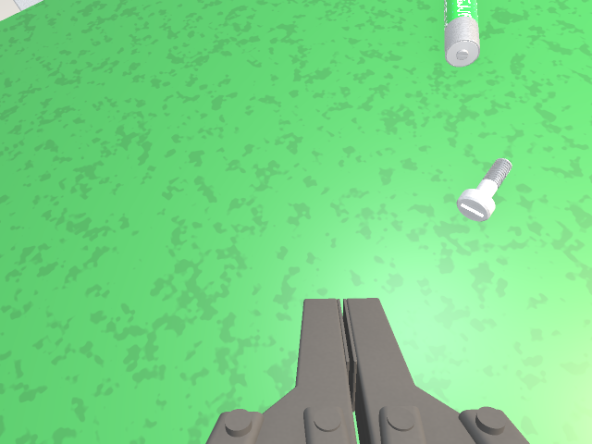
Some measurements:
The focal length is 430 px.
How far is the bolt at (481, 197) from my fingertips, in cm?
10.3 cm
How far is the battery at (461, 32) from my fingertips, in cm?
19.2 cm
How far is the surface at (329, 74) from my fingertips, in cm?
17.9 cm
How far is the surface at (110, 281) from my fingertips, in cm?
12.6 cm
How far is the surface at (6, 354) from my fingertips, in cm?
15.3 cm
